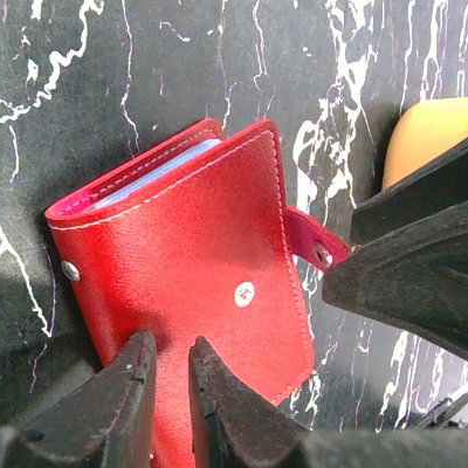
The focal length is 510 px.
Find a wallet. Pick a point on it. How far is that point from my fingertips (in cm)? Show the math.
Where the fingertips would meet: at (168, 346), depth ≈ 14.9 cm
Wallet: at (180, 234), depth ≈ 14.2 cm
Ahead = object depth - fingertip depth = 14.2 - 14.9 = -0.7 cm
Right of the fingertips ≈ 0.3 cm
Down from the fingertips ≈ -3.2 cm
Distance = sqrt(ahead^2 + right^2 + down^2) = sqrt((-0.7)^2 + 0.3^2 + (-3.2)^2) = 3.3 cm
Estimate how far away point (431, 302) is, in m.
0.138
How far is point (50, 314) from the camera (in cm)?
14.2
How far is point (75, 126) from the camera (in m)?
0.136
